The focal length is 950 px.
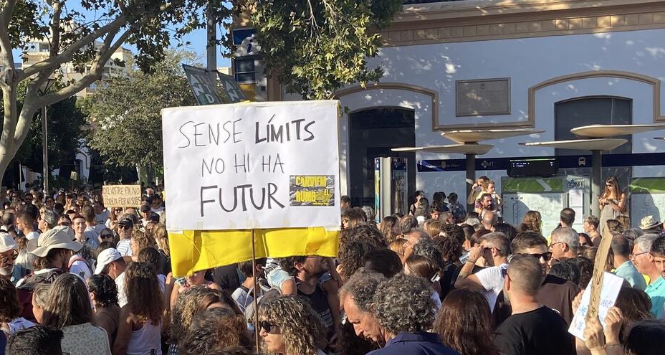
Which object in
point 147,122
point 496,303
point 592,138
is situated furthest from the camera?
point 147,122

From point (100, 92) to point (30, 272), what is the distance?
33053 millimetres

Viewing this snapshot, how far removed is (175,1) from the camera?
65.0 feet

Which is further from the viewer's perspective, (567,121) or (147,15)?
(567,121)

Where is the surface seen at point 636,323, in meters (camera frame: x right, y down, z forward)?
(1.24, 0.60, 4.12)

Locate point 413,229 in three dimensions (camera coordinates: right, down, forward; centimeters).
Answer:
(81, 53, 1001)

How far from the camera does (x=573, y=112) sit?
84.4 feet

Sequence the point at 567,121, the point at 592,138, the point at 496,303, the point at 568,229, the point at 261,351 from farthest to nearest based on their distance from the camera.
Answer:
1. the point at 567,121
2. the point at 592,138
3. the point at 568,229
4. the point at 496,303
5. the point at 261,351

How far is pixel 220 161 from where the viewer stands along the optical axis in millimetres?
4867

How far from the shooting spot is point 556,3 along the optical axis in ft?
82.9

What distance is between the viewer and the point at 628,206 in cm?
1879

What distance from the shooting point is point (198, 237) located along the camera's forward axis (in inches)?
198

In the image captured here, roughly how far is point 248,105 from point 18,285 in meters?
2.82

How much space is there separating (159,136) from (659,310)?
114ft

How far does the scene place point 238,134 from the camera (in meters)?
4.85

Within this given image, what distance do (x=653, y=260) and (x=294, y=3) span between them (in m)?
15.7

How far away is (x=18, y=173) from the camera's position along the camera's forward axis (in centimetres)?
4583

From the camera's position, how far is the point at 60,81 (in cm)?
2399

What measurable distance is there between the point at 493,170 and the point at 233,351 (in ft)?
70.4

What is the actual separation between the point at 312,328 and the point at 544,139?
22277mm

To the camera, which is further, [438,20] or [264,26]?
[438,20]

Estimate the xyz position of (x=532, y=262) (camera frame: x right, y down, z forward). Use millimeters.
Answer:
(1042, 449, 5202)

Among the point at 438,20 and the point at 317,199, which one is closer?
the point at 317,199
